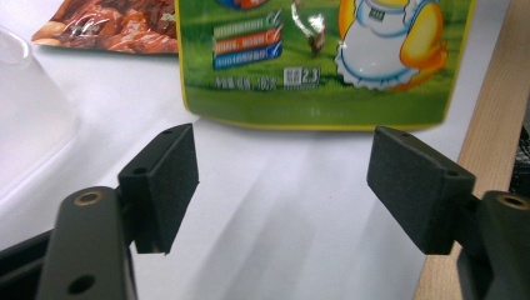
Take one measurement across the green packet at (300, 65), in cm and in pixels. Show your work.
Real size ≈ 14.5 cm
Opposite edges: (180, 65), (458, 65)
Size in pixels = 458 - 180 = 278 px
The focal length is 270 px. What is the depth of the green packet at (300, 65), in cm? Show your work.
Distance = focal length × real size / size in pixels = 270 × 14.5 / 278 = 14.1 cm
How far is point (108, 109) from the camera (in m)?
0.178
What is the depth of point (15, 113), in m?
0.129
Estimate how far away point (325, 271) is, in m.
0.121
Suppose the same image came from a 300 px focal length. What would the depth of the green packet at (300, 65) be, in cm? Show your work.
Distance = focal length × real size / size in pixels = 300 × 14.5 / 278 = 15.6 cm
